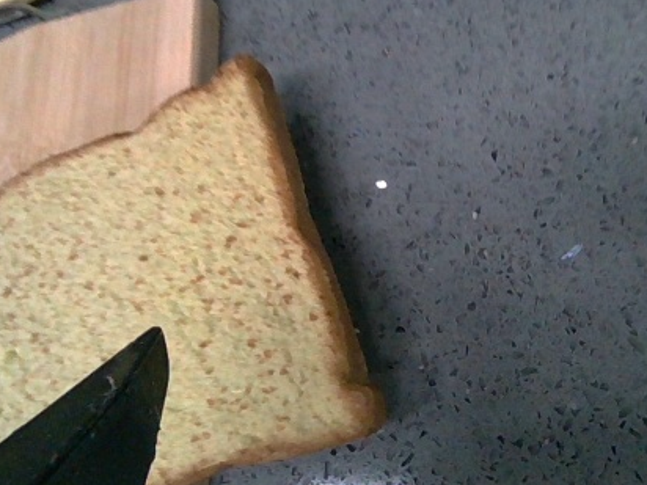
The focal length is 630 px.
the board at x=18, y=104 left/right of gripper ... left
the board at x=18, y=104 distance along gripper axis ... 15.2 centimeters
